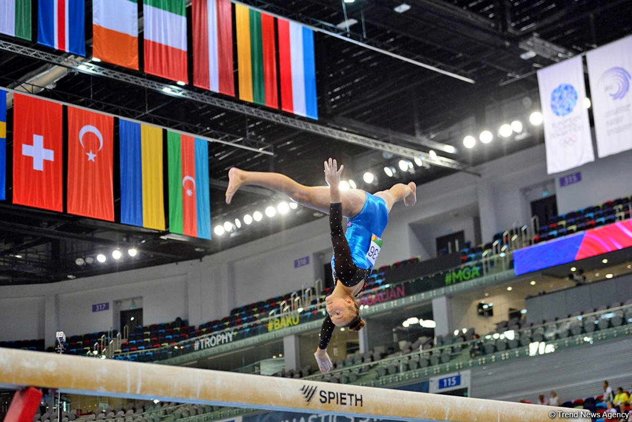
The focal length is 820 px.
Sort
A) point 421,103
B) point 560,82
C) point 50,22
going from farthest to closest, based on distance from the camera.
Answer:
point 421,103 → point 560,82 → point 50,22

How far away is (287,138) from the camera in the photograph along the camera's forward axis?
23.8 m

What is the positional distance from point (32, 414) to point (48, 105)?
12.6 metres

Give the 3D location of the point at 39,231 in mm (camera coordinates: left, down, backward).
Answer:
(8908, 644, -26453)

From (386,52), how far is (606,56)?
445 cm

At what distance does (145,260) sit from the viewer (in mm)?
32125

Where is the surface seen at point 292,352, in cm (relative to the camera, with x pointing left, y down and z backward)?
(74, 447, -2594)

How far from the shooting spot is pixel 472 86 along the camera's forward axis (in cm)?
2180

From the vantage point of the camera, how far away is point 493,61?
62.4 ft

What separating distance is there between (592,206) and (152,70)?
12346 millimetres

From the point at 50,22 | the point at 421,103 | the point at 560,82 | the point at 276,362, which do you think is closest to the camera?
the point at 50,22

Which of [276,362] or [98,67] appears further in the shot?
[276,362]

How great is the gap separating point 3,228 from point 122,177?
10.3m

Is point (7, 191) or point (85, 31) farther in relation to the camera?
point (7, 191)

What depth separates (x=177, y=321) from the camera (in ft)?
102

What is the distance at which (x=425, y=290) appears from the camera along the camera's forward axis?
2275 centimetres

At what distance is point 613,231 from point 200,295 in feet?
56.2

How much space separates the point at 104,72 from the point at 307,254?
14.1 meters

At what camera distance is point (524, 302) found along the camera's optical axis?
24.2 m

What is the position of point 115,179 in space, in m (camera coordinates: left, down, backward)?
(6.25, -0.97, -25.62)

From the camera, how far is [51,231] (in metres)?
26.6

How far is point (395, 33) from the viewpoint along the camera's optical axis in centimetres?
1925

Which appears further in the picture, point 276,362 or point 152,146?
point 276,362
